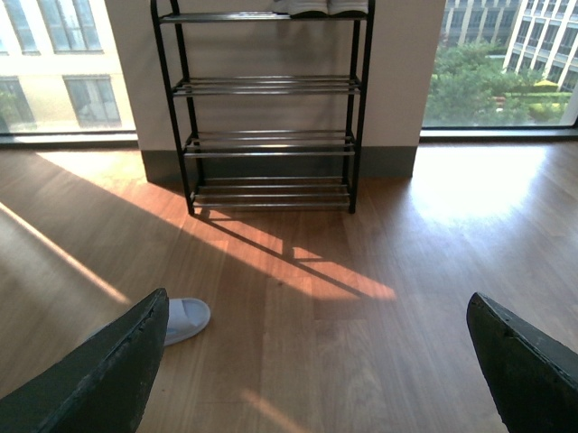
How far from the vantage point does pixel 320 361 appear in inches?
26.79

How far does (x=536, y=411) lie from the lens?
0.075 meters

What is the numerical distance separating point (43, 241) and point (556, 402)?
1.173 meters

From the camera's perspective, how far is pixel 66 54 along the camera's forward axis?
1352 millimetres

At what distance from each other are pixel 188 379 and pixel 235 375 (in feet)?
0.278

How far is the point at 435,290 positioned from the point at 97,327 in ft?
2.437

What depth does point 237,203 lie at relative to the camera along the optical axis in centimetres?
116.3

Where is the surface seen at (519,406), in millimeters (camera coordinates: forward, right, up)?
(79, 51, -41)

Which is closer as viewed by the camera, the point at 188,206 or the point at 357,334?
the point at 357,334

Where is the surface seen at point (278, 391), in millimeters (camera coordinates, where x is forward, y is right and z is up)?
(632, -19, -303)

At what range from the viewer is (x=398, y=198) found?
1.194 metres

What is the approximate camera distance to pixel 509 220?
1.062 meters

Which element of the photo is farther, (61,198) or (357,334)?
(61,198)

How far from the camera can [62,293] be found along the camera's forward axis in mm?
821

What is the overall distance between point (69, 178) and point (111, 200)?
0.289m

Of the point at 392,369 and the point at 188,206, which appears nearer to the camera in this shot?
the point at 392,369

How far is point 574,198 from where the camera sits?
3.820ft
